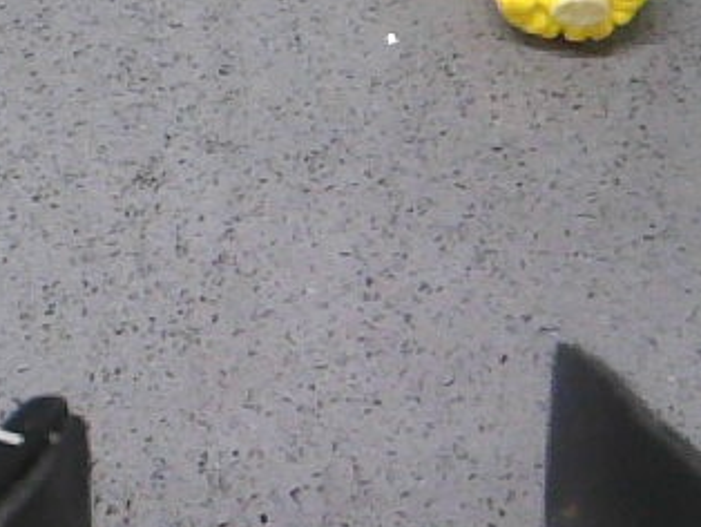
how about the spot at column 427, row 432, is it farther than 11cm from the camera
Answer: Yes
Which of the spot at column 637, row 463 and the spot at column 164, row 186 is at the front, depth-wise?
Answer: The spot at column 637, row 463
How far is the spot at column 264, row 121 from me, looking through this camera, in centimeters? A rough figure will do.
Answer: Approx. 33cm
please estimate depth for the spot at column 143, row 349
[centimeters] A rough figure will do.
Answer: Approx. 29cm
